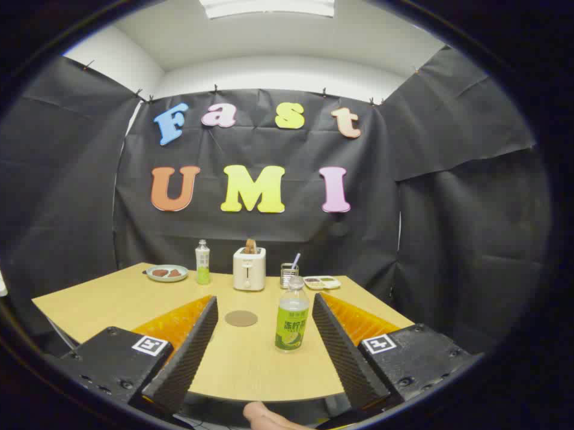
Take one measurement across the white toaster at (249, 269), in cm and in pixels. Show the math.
Physical span ≈ 12.1 cm
Edges: (233, 269), (265, 269)
Apparent span = 265 - 233 = 32 px
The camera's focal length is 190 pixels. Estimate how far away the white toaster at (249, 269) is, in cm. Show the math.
Distance from the camera = focal length · physical span / apparent span = 190 · 12.1 / 32 = 71.8 cm
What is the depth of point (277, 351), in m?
0.319
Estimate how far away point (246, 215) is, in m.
0.995
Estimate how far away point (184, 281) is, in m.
0.727
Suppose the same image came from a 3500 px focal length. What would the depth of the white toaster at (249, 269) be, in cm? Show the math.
Distance from the camera = focal length · physical span / apparent span = 3500 · 12.1 / 32 = 1323.4 cm
